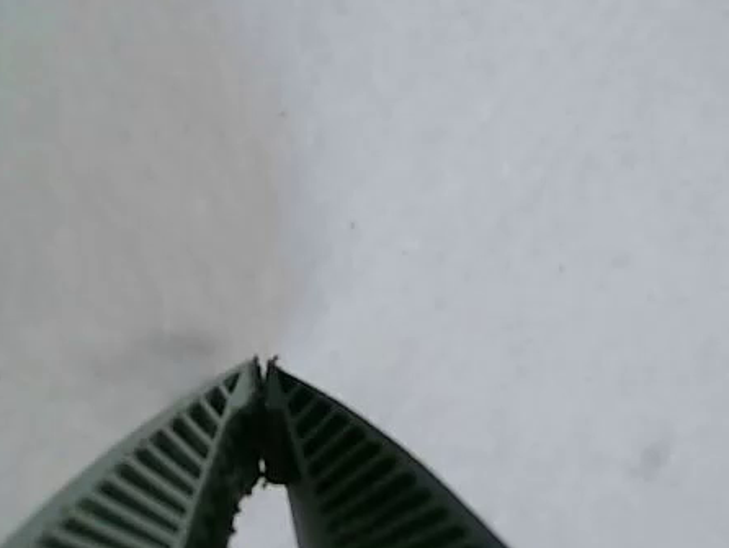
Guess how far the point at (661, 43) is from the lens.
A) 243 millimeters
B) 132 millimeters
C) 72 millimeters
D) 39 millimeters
B) 132 millimeters
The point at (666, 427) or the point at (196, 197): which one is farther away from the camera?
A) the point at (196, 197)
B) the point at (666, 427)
B) the point at (666, 427)
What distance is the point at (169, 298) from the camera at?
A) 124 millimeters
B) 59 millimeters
A) 124 millimeters
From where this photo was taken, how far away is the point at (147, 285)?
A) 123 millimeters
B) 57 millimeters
A) 123 millimeters
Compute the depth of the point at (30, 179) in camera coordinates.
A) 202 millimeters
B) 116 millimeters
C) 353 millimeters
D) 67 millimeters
B) 116 millimeters
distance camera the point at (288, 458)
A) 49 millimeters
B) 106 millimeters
B) 106 millimeters
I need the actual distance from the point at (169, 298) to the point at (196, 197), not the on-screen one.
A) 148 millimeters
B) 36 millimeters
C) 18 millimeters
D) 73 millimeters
C) 18 millimeters
